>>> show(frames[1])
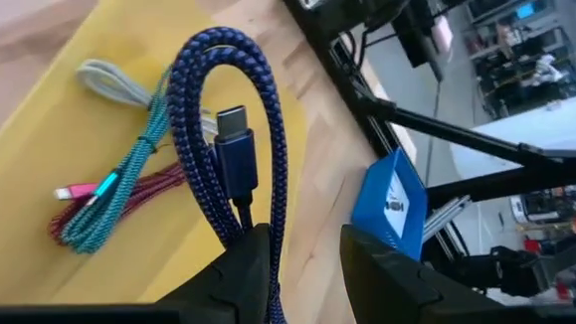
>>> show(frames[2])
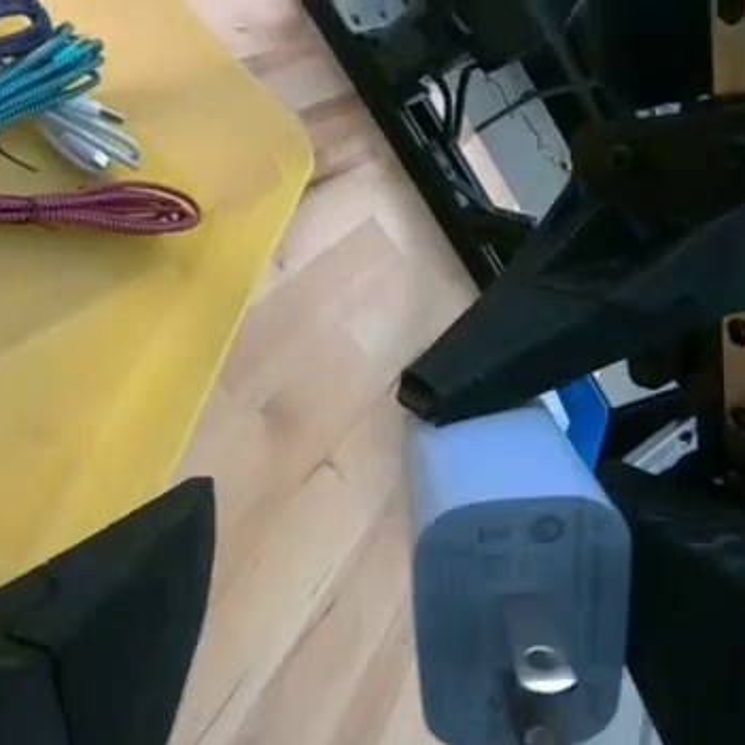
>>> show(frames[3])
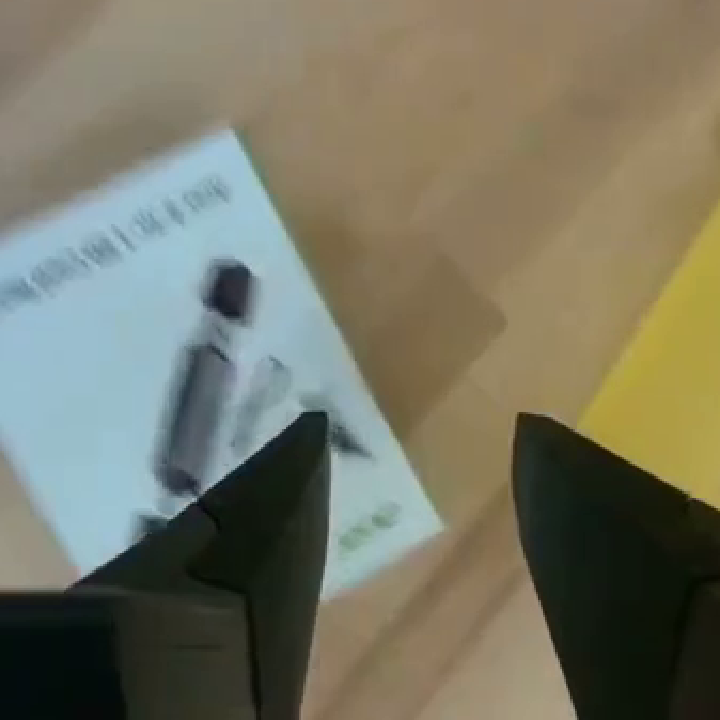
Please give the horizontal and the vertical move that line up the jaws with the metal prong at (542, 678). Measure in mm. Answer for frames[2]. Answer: Correction is 15 mm to the right and 6 mm down.
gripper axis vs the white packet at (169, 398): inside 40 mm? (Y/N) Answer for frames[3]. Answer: N
